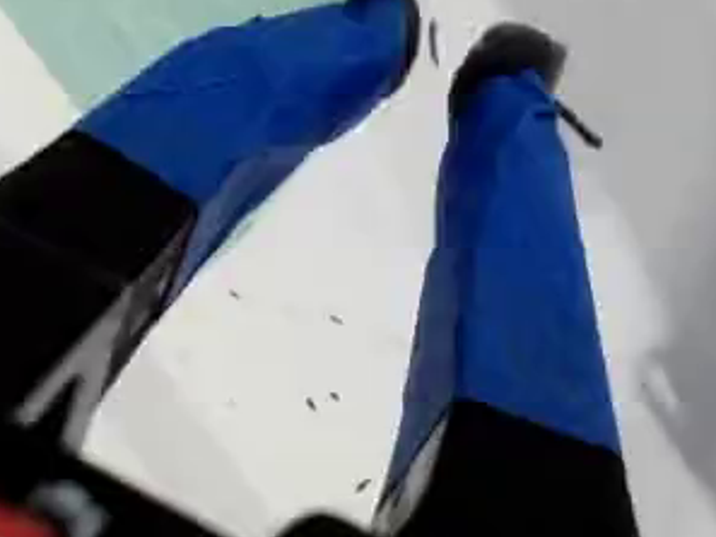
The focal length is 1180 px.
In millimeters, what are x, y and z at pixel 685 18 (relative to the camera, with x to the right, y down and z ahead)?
(62, -47, 215)

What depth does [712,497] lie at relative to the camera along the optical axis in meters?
0.245

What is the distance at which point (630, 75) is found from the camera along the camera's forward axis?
226 mm

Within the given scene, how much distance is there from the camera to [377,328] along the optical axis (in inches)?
11.10

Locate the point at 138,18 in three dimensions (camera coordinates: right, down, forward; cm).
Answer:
(-5.3, -6.1, 29.0)

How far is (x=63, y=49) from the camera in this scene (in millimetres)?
309

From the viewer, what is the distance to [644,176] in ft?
0.758

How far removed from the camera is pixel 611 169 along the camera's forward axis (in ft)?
0.770

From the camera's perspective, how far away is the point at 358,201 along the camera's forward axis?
0.898ft

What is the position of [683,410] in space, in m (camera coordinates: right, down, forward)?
(0.067, 0.029, 0.243)

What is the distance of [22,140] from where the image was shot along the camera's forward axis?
331 mm

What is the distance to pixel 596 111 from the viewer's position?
232 mm
